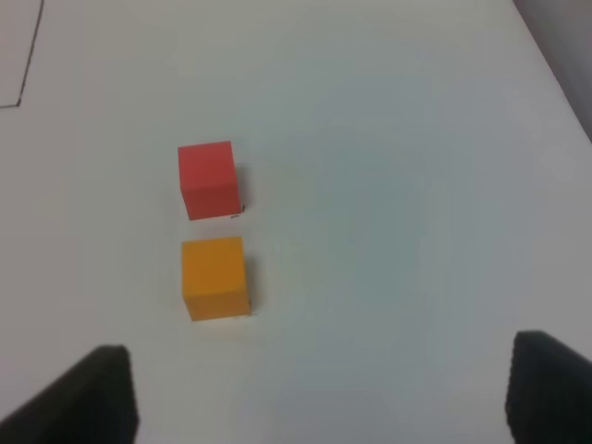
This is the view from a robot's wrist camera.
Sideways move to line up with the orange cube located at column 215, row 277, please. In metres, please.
0.05 left
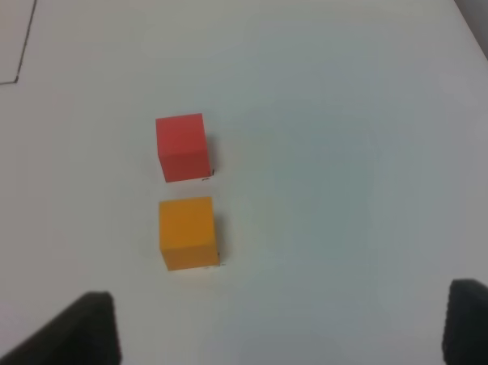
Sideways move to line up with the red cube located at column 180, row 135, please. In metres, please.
0.07 left
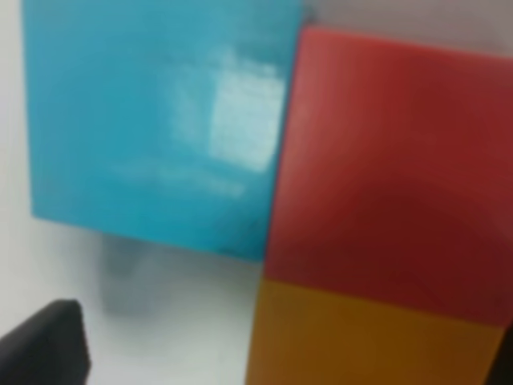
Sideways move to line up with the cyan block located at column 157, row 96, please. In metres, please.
0.02 left
